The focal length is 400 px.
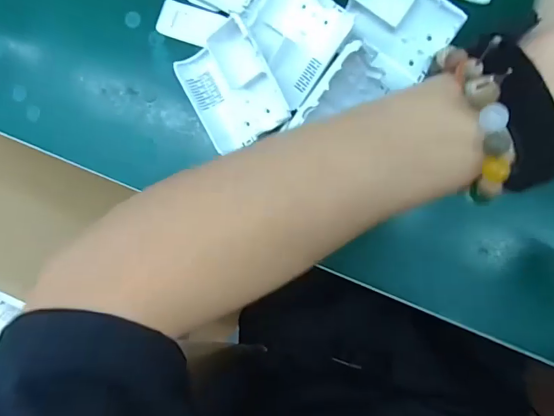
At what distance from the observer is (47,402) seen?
14.2 cm

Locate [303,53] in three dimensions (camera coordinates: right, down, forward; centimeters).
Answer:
(2.1, -11.7, 30.0)

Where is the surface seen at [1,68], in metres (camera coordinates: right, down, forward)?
(-0.230, -0.118, 0.353)

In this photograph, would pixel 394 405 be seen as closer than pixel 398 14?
No

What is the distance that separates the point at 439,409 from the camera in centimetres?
32.1

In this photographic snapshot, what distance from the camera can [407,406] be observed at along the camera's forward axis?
0.319m

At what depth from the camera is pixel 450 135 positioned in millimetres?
154

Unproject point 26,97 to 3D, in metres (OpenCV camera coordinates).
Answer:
(-0.208, -0.093, 0.350)

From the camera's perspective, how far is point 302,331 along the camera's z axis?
15.92 inches

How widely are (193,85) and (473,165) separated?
0.226 m

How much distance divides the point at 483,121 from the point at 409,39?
0.168m

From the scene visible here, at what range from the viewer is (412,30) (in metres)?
0.286

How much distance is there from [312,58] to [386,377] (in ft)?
0.885

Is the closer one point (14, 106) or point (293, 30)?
point (293, 30)

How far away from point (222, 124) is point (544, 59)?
221mm

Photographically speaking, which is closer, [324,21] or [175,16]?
[324,21]

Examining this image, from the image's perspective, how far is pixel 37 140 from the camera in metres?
0.344

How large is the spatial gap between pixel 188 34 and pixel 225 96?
0.214 feet

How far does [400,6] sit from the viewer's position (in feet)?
0.916

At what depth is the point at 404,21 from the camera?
11.22 inches

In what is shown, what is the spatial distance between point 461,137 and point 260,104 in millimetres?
180
